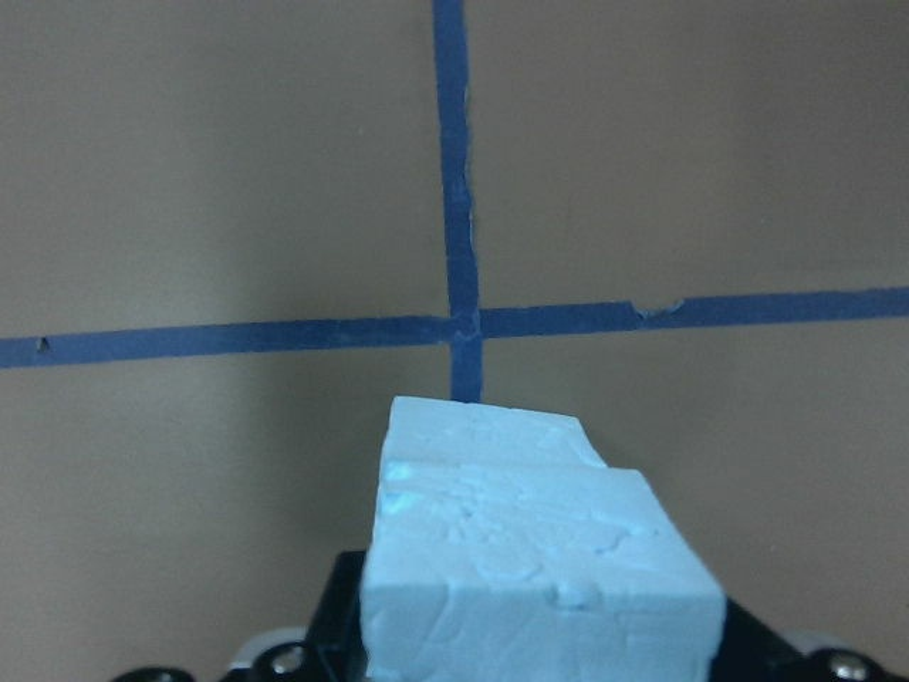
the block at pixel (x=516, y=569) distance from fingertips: 3.8 centimetres
